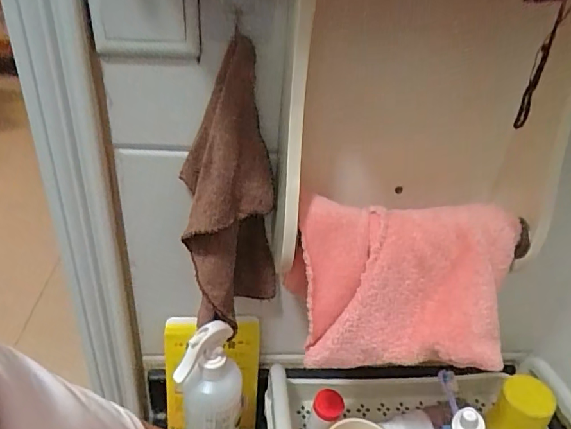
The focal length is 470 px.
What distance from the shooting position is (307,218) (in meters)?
0.42

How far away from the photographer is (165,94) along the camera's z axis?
428 mm

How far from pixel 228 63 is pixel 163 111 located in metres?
0.08

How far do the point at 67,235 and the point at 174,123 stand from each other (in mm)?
181

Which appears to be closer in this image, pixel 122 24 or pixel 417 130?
pixel 122 24

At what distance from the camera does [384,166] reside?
20.78 inches

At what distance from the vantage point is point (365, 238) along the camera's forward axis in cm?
41.0

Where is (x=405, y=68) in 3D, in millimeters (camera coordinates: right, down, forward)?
(72, -88, 282)

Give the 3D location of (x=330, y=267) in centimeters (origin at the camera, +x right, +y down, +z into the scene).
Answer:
(4.0, 4.7, 42.0)

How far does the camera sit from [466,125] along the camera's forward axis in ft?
1.39

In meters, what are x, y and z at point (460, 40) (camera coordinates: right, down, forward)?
(0.091, -0.091, 0.244)

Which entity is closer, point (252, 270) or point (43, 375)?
point (43, 375)

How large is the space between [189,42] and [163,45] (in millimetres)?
22

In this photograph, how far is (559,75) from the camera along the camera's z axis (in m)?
0.36

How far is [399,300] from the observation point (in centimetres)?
41.8

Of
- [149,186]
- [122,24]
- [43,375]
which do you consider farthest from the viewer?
[149,186]

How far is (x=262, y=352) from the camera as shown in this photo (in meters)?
0.64

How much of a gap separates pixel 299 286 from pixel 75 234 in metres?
0.25

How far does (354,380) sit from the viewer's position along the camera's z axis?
0.64 m

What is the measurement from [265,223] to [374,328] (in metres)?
0.15

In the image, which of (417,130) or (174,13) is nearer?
(174,13)

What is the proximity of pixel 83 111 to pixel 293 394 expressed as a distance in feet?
1.45

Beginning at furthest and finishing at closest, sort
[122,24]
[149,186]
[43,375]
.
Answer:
[149,186]
[122,24]
[43,375]
